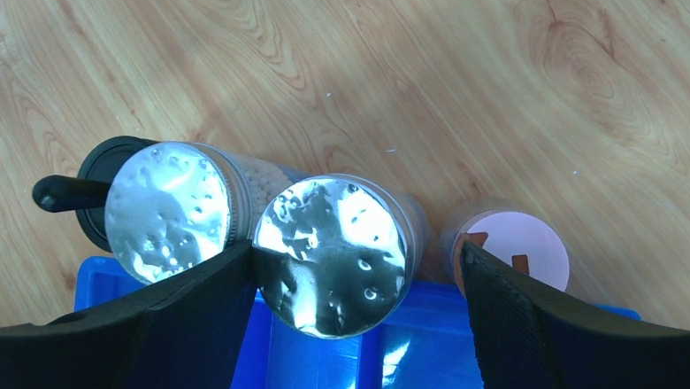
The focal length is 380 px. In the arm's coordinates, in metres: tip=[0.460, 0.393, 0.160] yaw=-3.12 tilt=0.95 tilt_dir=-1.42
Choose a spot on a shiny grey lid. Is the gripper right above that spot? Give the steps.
Shiny grey lid: at (334, 281)
Where the gripper would land: (356, 246)
Offset right in the picture ≈ -0.003 m
Offset up in the picture ≈ -0.010 m
Picture right, in the arm's axes = (cos(yaw), sin(yaw)) = (cos(-3.12), sin(-3.12)) = (-1.000, -0.022)
Picture up, in the arm's axes = (-sin(yaw), cos(yaw)) = (0.022, -1.000)
Move = offset right × picture right + offset up × picture up = -0.003 × (-1.000, -0.022) + (-0.010) × (0.022, -1.000) = (0.003, 0.010) m
Goal = tip + move = (0.460, 0.393) + (0.003, 0.010) = (0.463, 0.403) m
Length of the move = √(0.003² + 0.010²) = 0.010 m
Lined up (within 0.02 m)? 0.010 < 0.02, so yes
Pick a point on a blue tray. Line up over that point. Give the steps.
Blue tray: at (402, 368)
Where the gripper would land: (356, 246)
Offset right in the picture ≈ 0.005 m
Offset up in the picture ≈ -0.093 m
Picture right, in the arm's axes = (cos(yaw), sin(yaw)) = (cos(-3.12), sin(-3.12)) = (-1.000, -0.022)
Picture up, in the arm's axes = (-sin(yaw), cos(yaw)) = (0.022, -1.000)
Move = offset right × picture right + offset up × picture up = 0.005 × (-1.000, -0.022) + (-0.093) × (0.022, -1.000) = (-0.007, 0.093) m
Goal = tip + move = (0.460, 0.393) + (-0.007, 0.093) = (0.453, 0.486) m
Length of the move = √((-0.007)² + 0.093²) = 0.093 m
Lined up to begin with (within 0.02 m)? 0.093 ≥ 0.02, so no
